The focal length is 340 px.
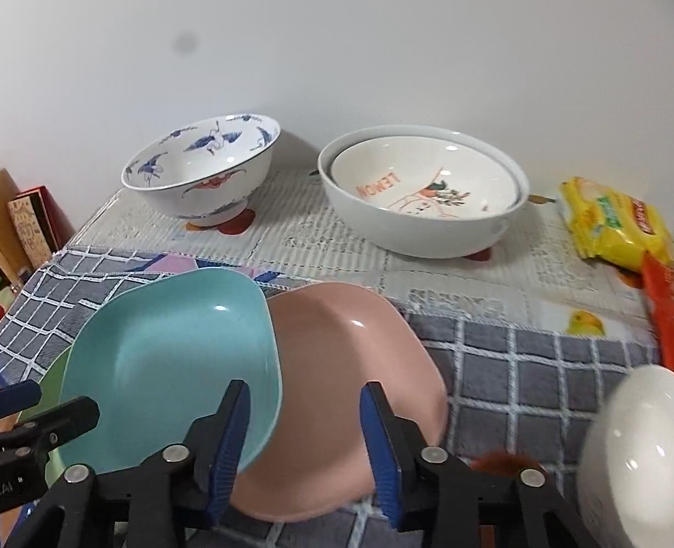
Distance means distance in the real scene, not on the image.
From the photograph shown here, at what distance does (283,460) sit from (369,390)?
0.099 metres

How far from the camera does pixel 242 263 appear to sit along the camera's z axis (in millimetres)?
300

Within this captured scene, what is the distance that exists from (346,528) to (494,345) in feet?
0.517

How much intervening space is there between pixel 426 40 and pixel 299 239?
0.264 m

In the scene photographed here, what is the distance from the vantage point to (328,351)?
220 mm

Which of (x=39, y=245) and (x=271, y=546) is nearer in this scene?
(x=271, y=546)

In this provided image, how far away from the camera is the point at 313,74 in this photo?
348 millimetres

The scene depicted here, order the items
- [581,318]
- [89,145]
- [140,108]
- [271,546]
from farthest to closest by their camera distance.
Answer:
[89,145] → [140,108] → [581,318] → [271,546]

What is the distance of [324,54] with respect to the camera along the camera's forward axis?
1.079 feet

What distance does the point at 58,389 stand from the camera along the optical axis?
188 millimetres

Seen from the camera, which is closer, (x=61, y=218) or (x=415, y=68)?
(x=415, y=68)

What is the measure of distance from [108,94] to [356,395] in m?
0.535

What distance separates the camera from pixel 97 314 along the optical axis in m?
0.189

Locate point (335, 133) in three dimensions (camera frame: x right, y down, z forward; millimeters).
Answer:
(1, -174, 394)

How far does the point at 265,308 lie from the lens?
179 mm

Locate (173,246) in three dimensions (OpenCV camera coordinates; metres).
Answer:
(-0.171, -0.032, 0.327)

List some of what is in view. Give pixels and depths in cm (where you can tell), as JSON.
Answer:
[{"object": "small white bowl", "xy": [650, 457]}, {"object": "teal plate", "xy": [178, 364], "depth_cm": 19.0}, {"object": "pink plate", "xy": [354, 397]}]

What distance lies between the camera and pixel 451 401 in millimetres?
197
